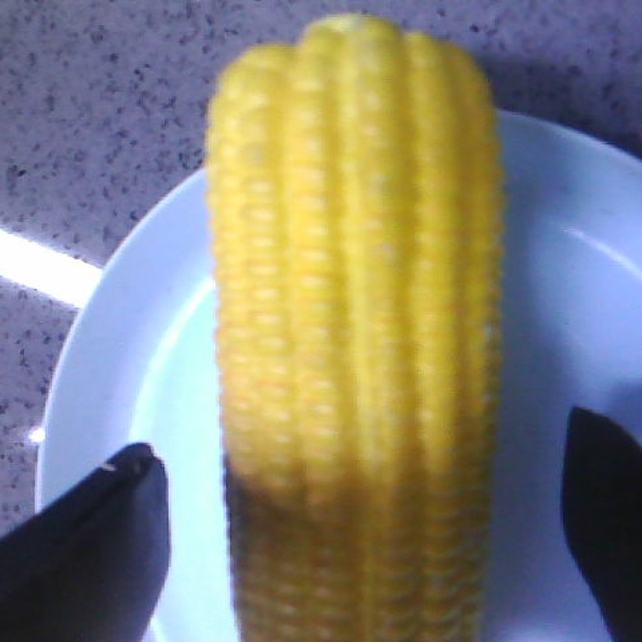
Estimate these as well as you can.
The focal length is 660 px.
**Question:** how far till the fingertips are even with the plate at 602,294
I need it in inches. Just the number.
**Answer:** 1.2

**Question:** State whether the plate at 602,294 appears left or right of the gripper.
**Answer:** right

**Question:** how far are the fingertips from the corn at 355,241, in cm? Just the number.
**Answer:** 4.6

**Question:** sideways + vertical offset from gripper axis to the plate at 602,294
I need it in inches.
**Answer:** 1.9 to the right, 1.0 up

